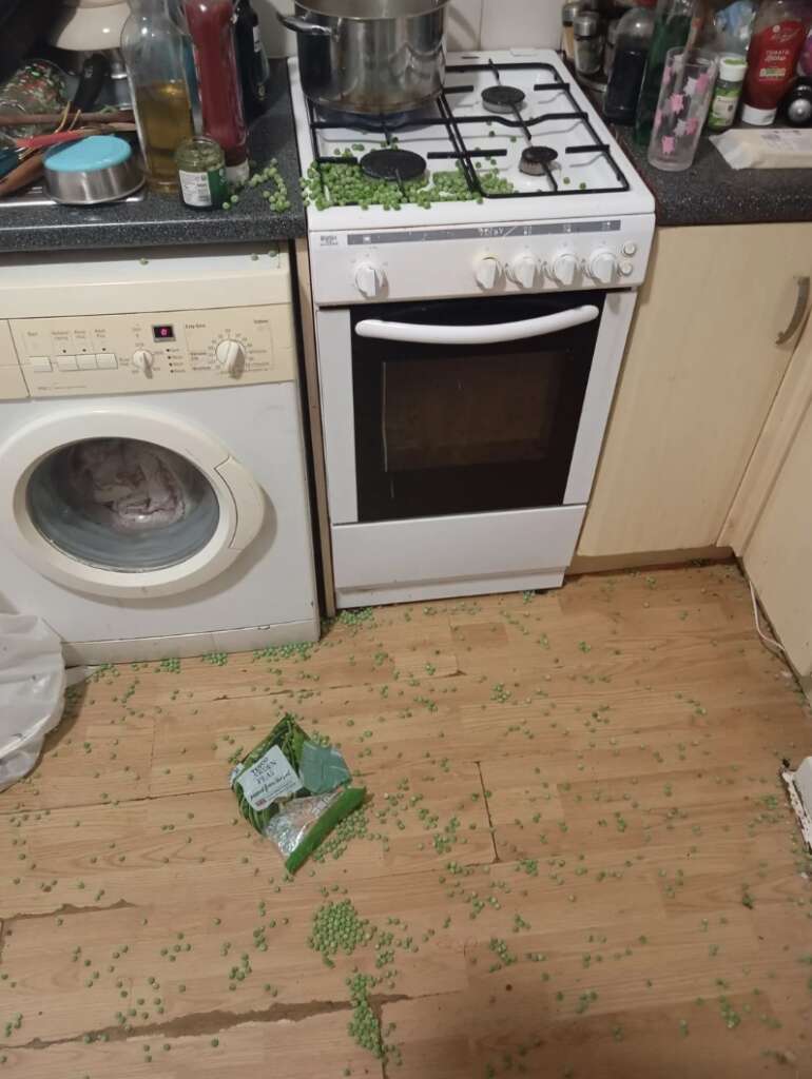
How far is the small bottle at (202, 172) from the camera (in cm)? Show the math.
Edge pixels: (197, 135), (206, 210)
Actual size ≈ 11.6 cm
Size in pixels = √((206 − 197)² + (210 − 135)²) = 76 px
Focal length ≈ 870 px
Distance = focal length × actual size ÷ size in pixels = 870 × 11.6 ÷ 76 = 132.8 cm
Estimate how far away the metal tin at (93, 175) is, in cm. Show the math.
Edge pixels: (43, 171), (141, 171)
Actual size ≈ 15.3 cm
Size in pixels = 141 − 43 = 98 px
Distance = focal length × actual size ÷ size in pixels = 870 × 15.3 ÷ 98 = 135.8 cm
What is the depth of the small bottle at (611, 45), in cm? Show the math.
Edge pixels: (619, 17), (607, 79)
Actual size ≈ 12.4 cm
Size in pixels = √((619 − 607)² + (79 − 17)²) = 63 px
Distance = focal length × actual size ÷ size in pixels = 870 × 12.4 ÷ 63 = 171.2 cm
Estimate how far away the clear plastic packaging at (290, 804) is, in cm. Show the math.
Edge pixels: (254, 829), (336, 748)
Actual size ≈ 21.9 cm
Size in pixels = √((336 − 254)² + (829 − 748)²) = 115 px
Distance = focal length × actual size ÷ size in pixels = 870 × 21.9 ÷ 115 = 165.7 cm
